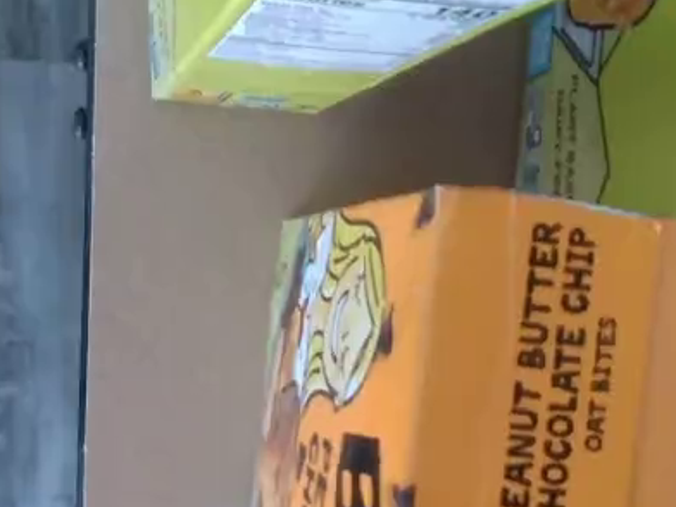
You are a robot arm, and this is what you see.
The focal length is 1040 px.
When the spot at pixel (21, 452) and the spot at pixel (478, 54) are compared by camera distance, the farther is the spot at pixel (21, 452).
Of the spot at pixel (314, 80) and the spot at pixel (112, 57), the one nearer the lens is the spot at pixel (314, 80).
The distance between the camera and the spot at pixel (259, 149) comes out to 30.0 cm.
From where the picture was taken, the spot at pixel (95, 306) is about 28.9 cm away.
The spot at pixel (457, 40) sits 20.1 cm from the camera.
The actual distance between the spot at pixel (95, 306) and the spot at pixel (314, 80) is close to 9.4 cm.
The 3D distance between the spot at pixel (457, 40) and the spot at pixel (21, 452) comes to 86.9 cm.
